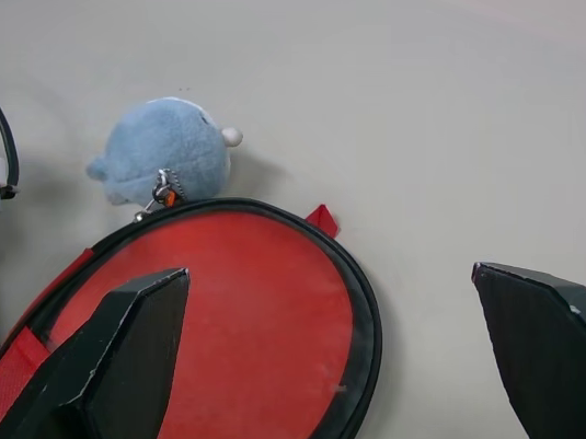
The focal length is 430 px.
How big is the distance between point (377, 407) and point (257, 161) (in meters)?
0.19

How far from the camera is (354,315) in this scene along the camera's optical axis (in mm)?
226

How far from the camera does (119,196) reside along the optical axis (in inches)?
10.90

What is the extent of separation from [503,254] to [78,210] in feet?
0.93

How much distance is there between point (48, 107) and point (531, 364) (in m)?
0.41

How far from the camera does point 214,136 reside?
27.5cm

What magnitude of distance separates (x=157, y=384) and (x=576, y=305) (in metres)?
0.07

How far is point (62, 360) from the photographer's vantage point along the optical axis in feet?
0.20

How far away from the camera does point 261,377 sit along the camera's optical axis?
207 millimetres

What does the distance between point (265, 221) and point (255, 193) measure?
4.6 centimetres

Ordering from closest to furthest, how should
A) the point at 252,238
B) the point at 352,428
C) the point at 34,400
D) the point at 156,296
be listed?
1. the point at 34,400
2. the point at 156,296
3. the point at 352,428
4. the point at 252,238

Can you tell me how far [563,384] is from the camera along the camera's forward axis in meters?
0.07

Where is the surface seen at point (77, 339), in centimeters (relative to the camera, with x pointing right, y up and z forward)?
(-3.3, -1.9, 6.5)

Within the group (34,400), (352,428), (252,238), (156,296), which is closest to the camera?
(34,400)

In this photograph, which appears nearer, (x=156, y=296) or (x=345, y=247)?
(x=156, y=296)

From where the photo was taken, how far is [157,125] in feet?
0.86

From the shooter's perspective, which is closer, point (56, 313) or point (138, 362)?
point (138, 362)

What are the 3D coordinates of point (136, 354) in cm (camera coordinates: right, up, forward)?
(-2.6, -2.2, 6.9)

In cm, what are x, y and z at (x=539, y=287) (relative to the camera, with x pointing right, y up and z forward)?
(4.4, -1.2, 7.8)

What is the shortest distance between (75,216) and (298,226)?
158 mm

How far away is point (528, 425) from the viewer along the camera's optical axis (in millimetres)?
80

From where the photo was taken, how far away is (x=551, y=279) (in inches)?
3.18

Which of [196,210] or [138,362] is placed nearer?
[138,362]
